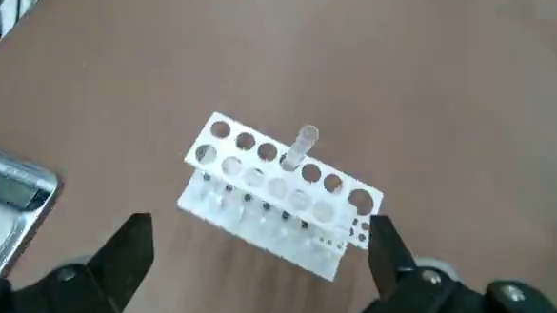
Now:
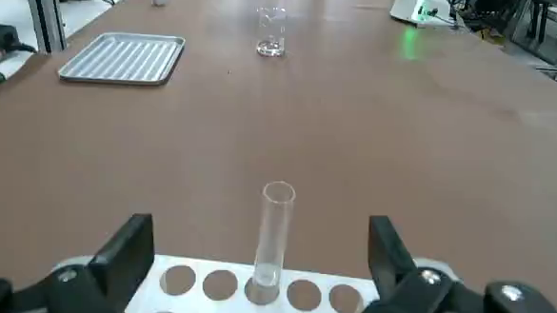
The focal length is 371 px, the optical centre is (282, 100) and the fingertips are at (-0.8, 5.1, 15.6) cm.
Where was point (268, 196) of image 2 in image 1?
[302, 133]
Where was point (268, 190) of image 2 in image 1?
[303, 130]
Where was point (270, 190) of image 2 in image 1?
[304, 130]
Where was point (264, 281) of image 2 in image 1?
[292, 159]
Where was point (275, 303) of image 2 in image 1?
[295, 172]
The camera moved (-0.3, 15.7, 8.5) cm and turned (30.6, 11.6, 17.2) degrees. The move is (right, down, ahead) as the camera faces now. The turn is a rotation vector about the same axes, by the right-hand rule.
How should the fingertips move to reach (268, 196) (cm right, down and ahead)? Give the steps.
Same point in image 1: (302, 133)
Lens distortion: small
Without the rotation = (302, 133) rotated by (-30.6, -11.6, -17.2) degrees = (268, 367)
Shift in y = 367 - 196 = 171 px
Pixels from centre = 367 - 100 = 267 px
Depth = (focal length × move down - pixels from centre × move ahead) / shift = (371 × 15.7 - 267 × 8.5) / 171 = (5824.7 - 2269.5) / 171 = 3555.2 / 171 = 20.8 cm
Right of the camera = (x - centre x) × depth / focal length = (268 - 282) × 20.8 / 371 = -0.8 cm
Down from the camera = (y - centre y) × depth / focal length = (196 - 100) × 20.8 / 371 = 5.4 cm
From the fingertips = (right, down, depth) - fingertips = (-0.8, 5.4, 20.8) - (-0.8, 5.1, 15.6) = (0.0, 0.3, 5.2) cm
Between the fingers? no
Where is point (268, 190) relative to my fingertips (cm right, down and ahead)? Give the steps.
Same point in image 1: (303, 130)
Lens distortion: small
Without the rotation = (303, 130) rotated by (-30.6, -11.6, -17.2) degrees = (268, 363)
Shift in y = 363 - 190 = 173 px
Pixels from centre = 363 - 100 = 263 px
Depth = (focal length × move down - pixels from centre × move ahead) / shift = (371 × 15.7 - 263 × 8.5) / 173 = (5824.7 - 2235.5) / 173 = 3589.2 / 173 = 20.7 cm
Right of the camera = (x - centre x) × depth / focal length = (268 - 282) × 20.7 / 371 = -0.8 cm
Down from the camera = (y - centre y) × depth / focal length = (190 - 100) × 20.7 / 371 = 5.0 cm
From the fingertips = (right, down, depth) - fingertips = (-0.8, 5.0, 20.7) - (-0.8, 5.1, 15.6) = (0.0, -0.1, 5.1) cm
Between the fingers? no
